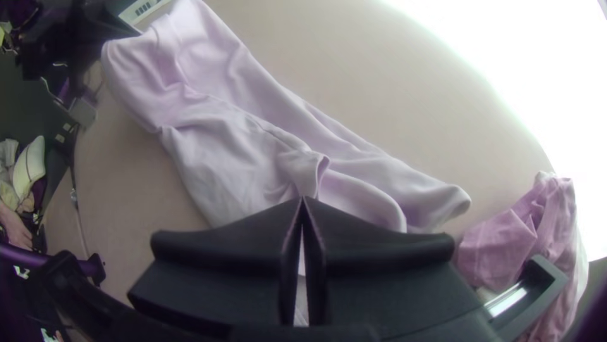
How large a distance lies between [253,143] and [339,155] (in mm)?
91

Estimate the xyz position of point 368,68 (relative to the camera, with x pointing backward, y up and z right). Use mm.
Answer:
(-287, 109, 92)

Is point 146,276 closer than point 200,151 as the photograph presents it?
Yes

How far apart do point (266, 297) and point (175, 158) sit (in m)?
0.246

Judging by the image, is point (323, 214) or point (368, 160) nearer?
point (323, 214)

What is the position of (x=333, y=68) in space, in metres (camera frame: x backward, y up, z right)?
(-0.289, 0.107, 0.041)

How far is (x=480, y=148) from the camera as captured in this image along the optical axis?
0.227 m

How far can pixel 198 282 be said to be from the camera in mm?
33

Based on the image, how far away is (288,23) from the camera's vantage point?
0.341m

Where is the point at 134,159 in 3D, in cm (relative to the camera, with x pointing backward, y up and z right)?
(-25.4, -2.2, -25.6)

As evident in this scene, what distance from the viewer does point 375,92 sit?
270 mm

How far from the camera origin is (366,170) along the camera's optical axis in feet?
0.675

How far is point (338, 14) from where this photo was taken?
34.5 cm

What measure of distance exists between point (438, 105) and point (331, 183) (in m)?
0.194

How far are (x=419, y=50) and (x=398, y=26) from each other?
68 mm

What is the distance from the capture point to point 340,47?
30.7 centimetres

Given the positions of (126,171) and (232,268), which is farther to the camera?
(126,171)

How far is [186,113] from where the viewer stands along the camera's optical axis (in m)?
0.238

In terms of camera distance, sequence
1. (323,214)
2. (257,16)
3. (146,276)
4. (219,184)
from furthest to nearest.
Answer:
(257,16) > (219,184) > (323,214) > (146,276)

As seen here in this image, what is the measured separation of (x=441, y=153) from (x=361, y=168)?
0.117 m

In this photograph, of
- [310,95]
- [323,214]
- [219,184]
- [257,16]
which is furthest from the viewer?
[257,16]

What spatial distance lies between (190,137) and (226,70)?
0.354 ft

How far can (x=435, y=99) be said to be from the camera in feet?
0.857
